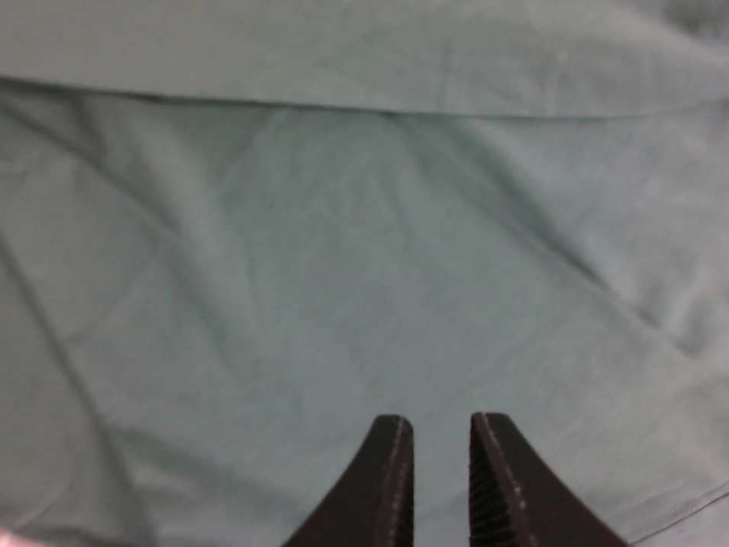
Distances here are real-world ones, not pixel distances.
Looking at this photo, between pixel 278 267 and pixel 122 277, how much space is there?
0.069m

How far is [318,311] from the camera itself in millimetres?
298

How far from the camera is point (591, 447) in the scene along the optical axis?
27.7 cm

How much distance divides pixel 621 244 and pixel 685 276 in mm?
29

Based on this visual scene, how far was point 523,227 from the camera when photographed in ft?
0.951

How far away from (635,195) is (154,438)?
22.9 cm

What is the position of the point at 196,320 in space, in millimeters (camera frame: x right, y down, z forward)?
(-73, 20, 305)

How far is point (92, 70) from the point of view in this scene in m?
0.322

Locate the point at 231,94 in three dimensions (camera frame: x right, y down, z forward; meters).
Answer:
(-0.058, -0.079, 0.311)

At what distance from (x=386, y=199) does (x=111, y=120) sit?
0.129m

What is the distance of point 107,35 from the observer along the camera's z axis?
32.1 cm

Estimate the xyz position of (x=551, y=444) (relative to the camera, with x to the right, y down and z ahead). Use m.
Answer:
(0.077, 0.071, 0.279)

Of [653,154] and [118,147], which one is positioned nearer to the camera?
[653,154]

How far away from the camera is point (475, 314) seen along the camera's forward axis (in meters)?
0.289

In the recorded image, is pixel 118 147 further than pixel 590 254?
Yes

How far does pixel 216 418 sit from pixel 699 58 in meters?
0.256

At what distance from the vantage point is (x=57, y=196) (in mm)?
321

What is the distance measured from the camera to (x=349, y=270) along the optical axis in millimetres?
298

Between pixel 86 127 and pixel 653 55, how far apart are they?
9.86 inches

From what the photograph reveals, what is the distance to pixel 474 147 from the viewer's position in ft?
0.969
